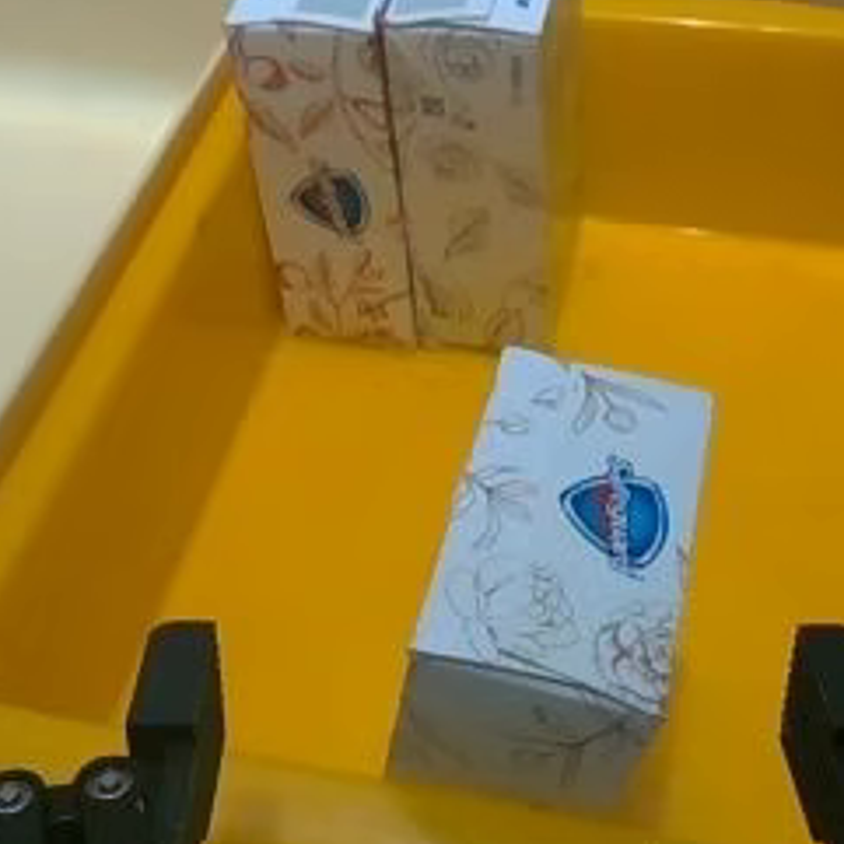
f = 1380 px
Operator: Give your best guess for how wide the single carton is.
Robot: 4 cm.
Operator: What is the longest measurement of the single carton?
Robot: 7 cm.
